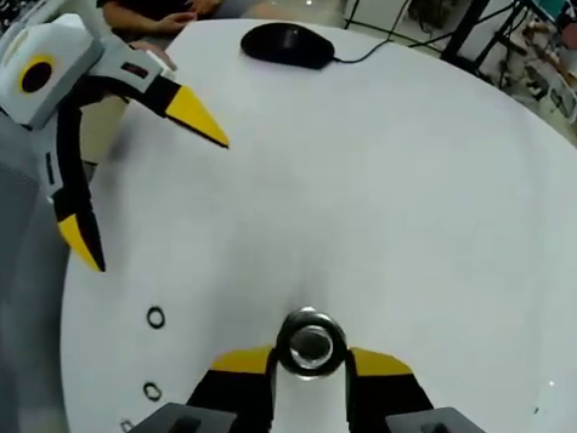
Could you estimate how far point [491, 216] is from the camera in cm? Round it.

21

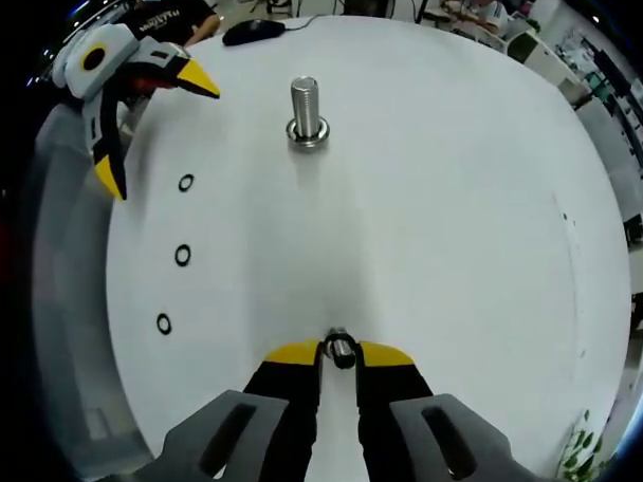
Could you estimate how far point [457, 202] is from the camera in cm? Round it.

17

